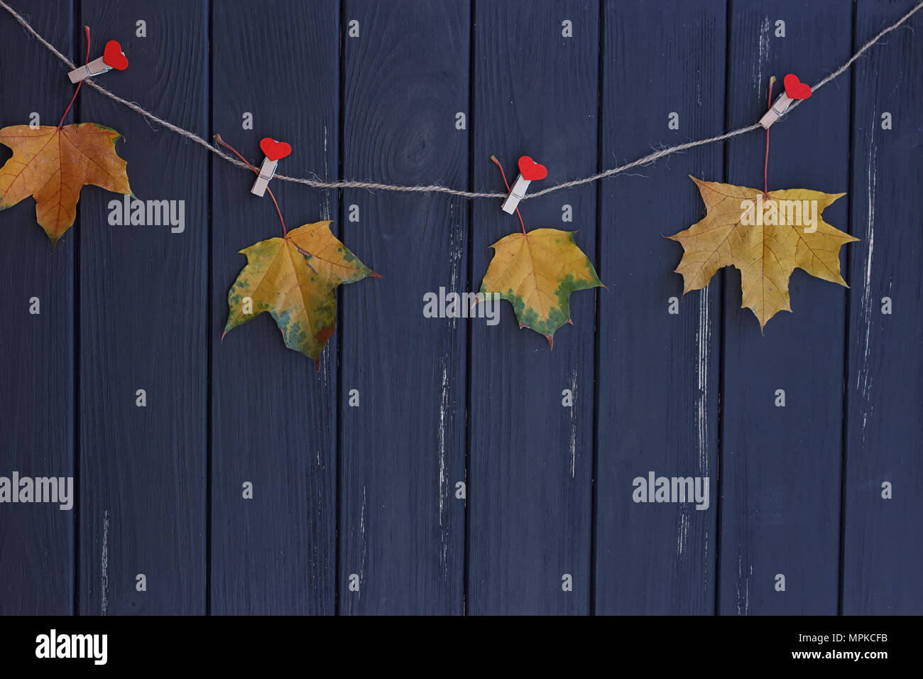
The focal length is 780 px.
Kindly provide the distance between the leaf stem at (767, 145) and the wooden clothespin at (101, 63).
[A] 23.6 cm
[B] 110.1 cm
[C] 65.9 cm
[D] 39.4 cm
D
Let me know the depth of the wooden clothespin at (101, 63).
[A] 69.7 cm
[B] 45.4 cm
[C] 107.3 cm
B
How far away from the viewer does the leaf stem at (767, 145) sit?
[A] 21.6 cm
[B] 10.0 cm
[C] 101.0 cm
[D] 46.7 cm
D
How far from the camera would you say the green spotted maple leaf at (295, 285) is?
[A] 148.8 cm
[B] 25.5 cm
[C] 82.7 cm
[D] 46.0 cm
D
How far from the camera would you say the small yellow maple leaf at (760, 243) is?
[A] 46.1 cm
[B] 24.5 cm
A
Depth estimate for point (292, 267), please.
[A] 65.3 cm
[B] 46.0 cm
B
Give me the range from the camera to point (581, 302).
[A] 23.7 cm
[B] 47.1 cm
B
